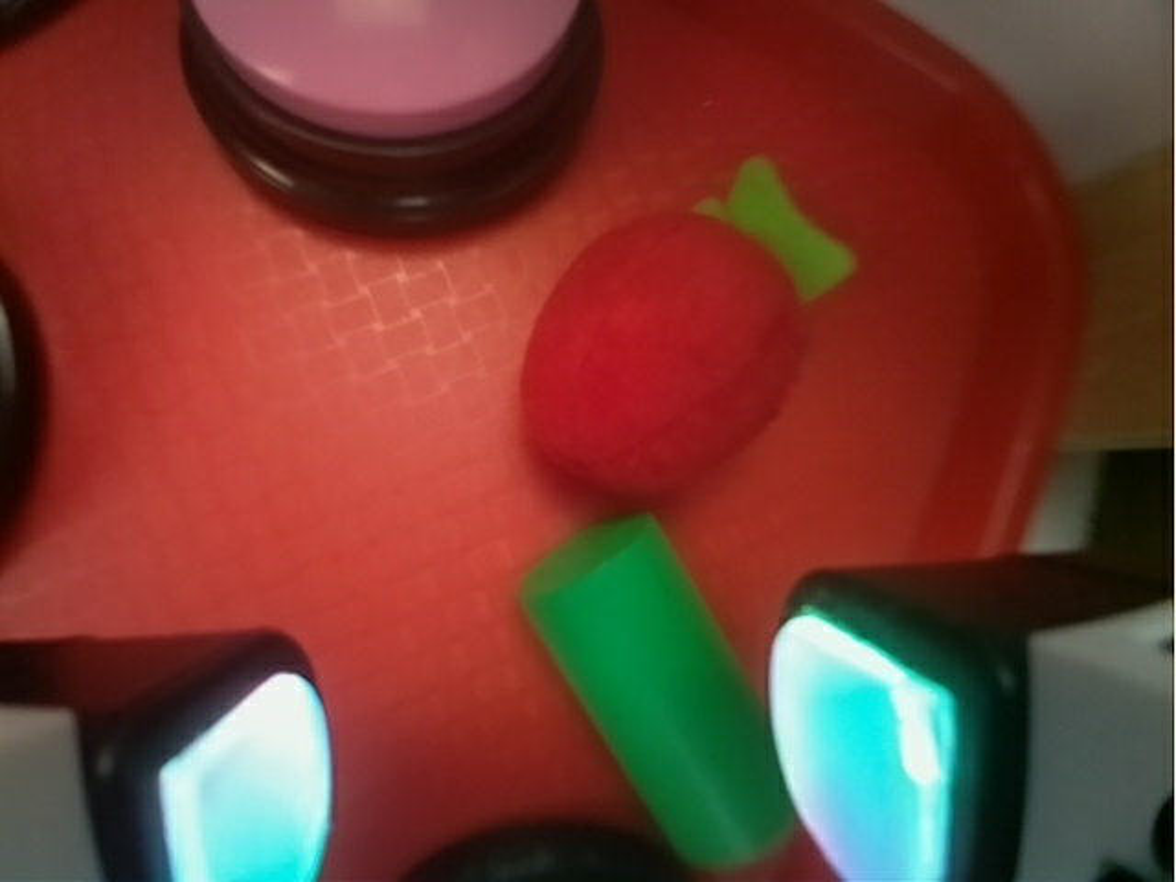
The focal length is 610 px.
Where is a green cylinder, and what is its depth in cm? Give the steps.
Pixel: (660, 684)
Edge pixels: (603, 735), (736, 657)
Span in the image = √((736 − 603)² + (735 − 657)²) = 154 px
True span ≈ 2.8 cm
Depth = focal length × true span / span in the image = 610 × 2.8 / 154 = 11.1 cm
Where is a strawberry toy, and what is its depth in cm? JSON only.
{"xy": [662, 379], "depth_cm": 9.3}
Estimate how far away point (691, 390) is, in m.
0.093
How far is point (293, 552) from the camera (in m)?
0.119
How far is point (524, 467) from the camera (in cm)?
12.8
